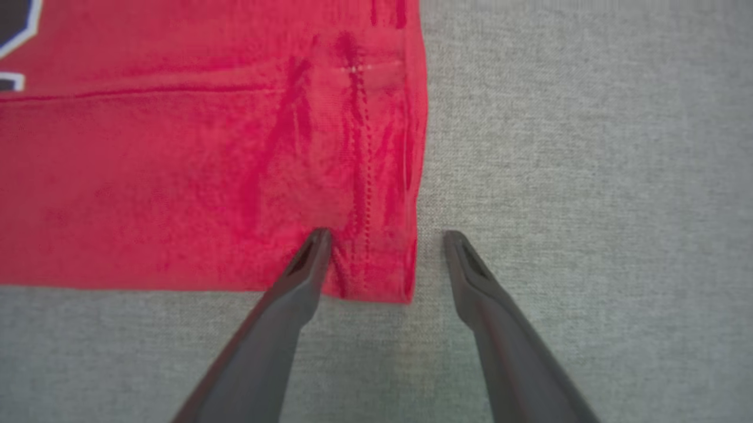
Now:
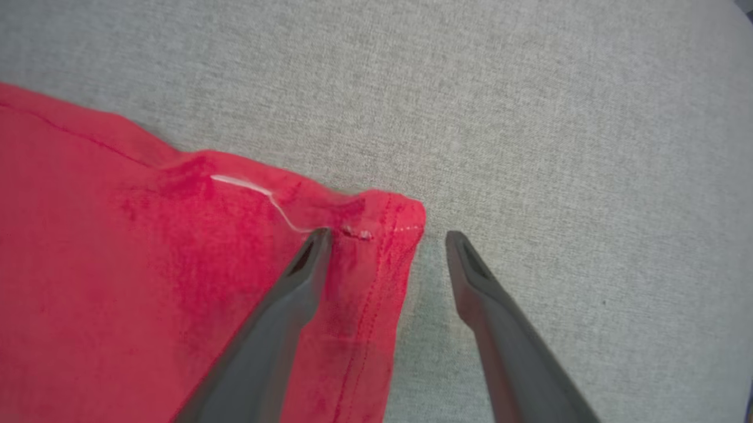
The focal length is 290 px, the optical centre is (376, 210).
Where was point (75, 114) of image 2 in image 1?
out of view
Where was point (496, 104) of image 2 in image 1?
out of view
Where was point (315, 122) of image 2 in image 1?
out of view
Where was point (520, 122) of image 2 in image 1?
out of view
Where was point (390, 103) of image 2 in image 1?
out of view
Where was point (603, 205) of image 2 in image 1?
out of view
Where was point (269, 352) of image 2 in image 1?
on the gripper
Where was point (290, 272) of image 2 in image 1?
on the gripper
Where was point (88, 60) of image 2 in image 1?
out of view
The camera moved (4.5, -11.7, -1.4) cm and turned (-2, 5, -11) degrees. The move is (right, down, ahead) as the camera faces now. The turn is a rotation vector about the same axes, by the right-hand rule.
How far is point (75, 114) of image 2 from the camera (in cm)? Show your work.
In image 1: out of view, so can't triangulate
Estimated depth ≈ 10.2 cm
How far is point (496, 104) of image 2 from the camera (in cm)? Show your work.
In image 1: out of view, so can't triangulate
Estimated depth ≈ 13.6 cm
